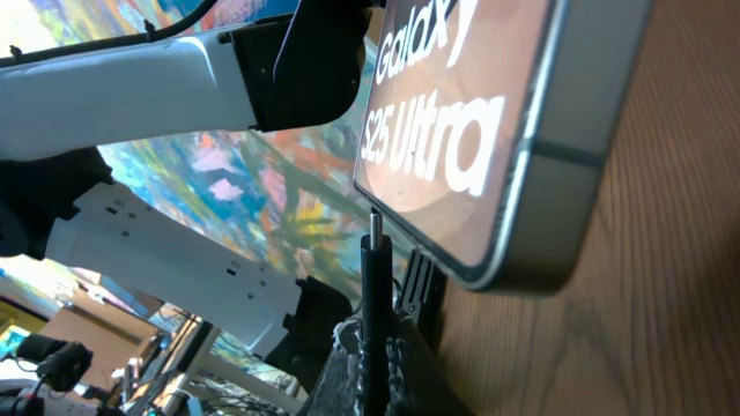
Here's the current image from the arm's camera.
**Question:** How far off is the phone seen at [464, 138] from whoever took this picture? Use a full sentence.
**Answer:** The phone seen at [464, 138] is at a depth of 4.0 cm.

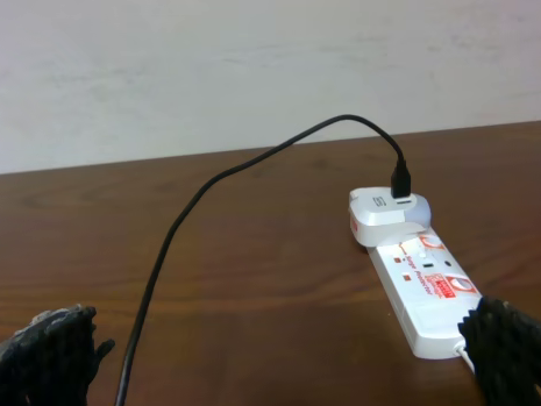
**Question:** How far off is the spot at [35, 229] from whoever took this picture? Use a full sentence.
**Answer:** The spot at [35, 229] is at a depth of 47.3 cm.

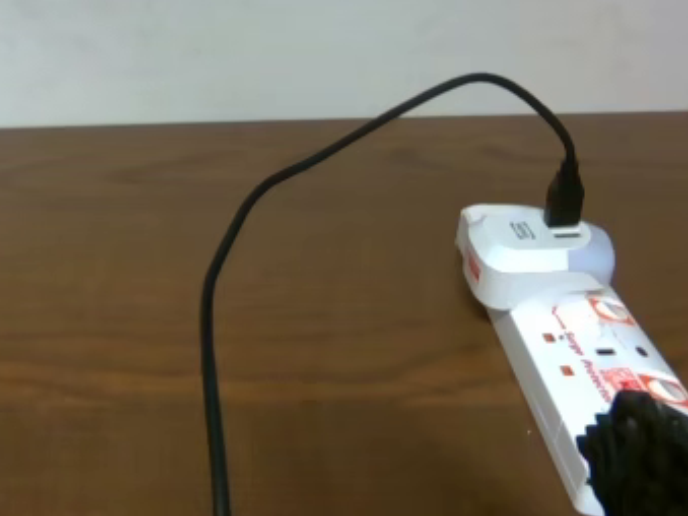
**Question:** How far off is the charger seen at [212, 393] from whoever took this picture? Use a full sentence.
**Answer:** The charger seen at [212, 393] is at a depth of 32.4 cm.

